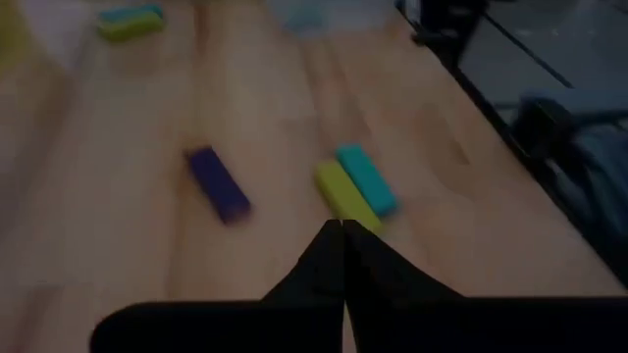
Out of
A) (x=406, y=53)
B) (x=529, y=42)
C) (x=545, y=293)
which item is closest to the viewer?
(x=545, y=293)

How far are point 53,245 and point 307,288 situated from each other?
248 millimetres

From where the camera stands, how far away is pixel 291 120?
1.101 ft

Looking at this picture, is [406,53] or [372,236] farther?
[406,53]

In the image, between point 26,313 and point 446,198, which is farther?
point 446,198

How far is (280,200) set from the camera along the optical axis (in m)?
0.267

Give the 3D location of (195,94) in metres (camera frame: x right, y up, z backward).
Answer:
(-0.133, 0.094, -0.349)

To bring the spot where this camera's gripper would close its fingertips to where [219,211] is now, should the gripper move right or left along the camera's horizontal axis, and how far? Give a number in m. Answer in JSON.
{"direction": "left", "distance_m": 0.084}

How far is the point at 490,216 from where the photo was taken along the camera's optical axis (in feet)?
0.909

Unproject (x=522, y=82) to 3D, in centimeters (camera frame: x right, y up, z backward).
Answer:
(126.7, 59.4, -193.3)

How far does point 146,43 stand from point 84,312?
34.4 centimetres

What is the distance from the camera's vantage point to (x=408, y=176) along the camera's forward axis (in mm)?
300

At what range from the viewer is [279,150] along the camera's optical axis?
306mm

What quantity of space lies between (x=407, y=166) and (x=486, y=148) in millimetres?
98

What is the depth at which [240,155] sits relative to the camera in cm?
29.7

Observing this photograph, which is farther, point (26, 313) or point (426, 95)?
point (426, 95)

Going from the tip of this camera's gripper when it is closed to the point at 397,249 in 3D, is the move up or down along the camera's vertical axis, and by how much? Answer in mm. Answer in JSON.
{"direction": "down", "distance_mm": 36}

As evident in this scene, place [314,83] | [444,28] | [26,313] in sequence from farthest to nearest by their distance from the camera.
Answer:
1. [444,28]
2. [314,83]
3. [26,313]

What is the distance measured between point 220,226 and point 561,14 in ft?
11.953

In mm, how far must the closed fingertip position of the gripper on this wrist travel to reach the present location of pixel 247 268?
138

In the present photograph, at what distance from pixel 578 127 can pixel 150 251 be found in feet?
1.240

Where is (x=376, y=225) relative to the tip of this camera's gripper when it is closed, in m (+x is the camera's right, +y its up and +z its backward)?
(0.037, -0.016, -0.137)

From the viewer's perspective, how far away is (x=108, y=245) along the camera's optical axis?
22.7 cm

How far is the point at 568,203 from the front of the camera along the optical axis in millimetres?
287

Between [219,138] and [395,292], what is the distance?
0.278 metres

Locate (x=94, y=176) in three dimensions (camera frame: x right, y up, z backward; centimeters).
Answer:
(-18.7, 0.3, -26.6)

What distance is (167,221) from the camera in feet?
0.804
